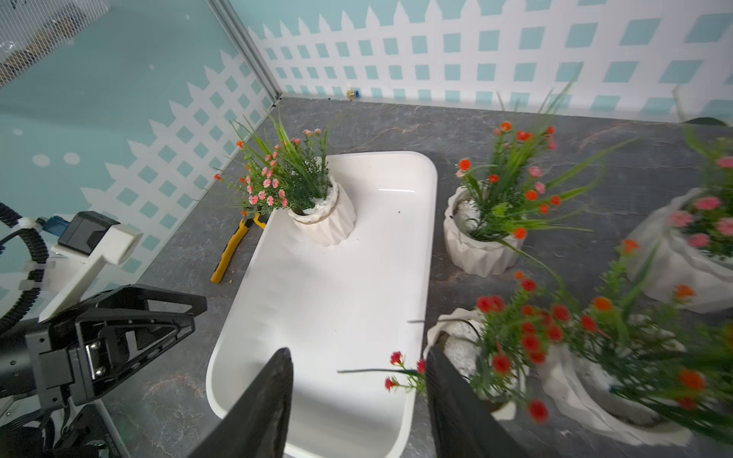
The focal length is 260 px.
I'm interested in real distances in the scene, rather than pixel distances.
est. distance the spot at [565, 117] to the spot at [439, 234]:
27 cm
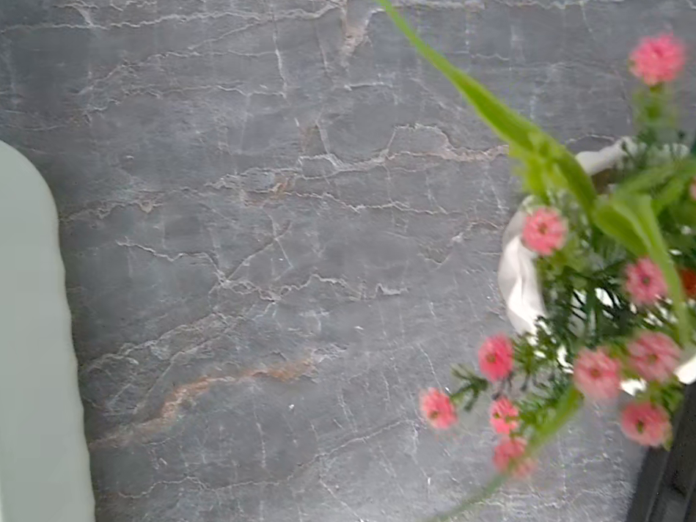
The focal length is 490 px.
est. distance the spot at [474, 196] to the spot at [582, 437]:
13 cm
